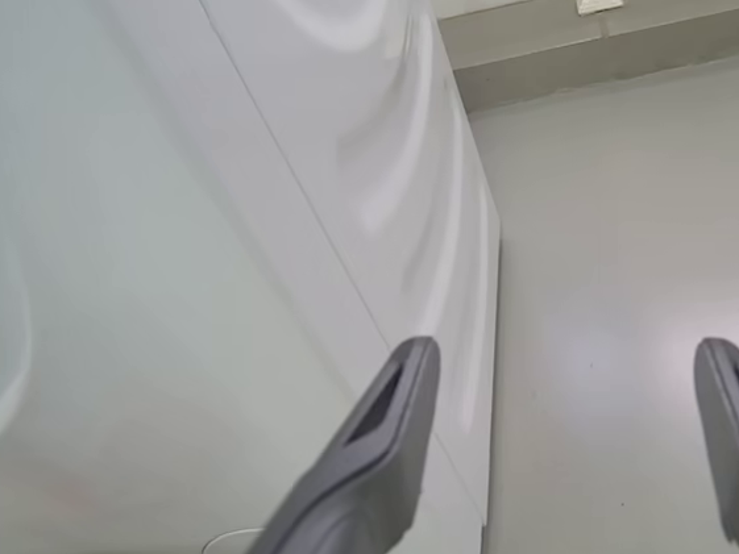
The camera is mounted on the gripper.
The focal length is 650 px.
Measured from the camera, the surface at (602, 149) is 29.8 in away.
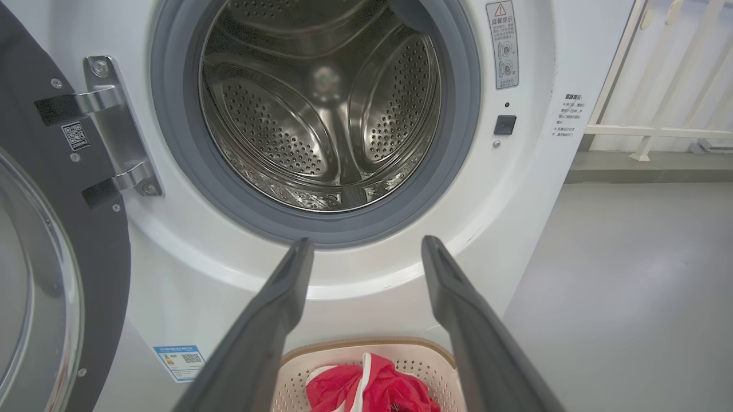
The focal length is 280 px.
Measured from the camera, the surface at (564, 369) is 20.4 in away.
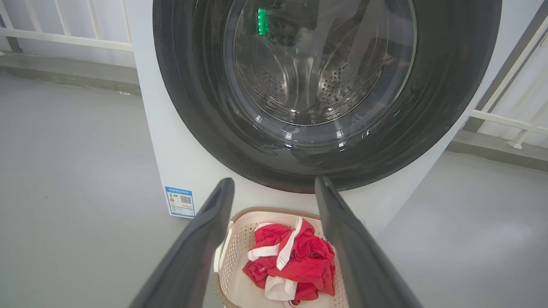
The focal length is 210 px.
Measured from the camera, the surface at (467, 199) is 33.0 in away.
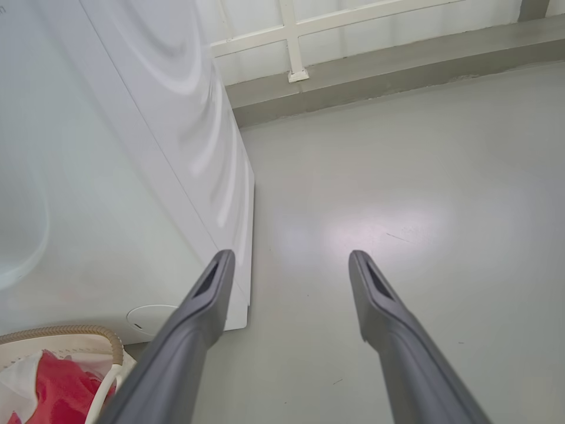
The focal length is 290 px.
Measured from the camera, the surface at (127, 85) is 9.1 in away.
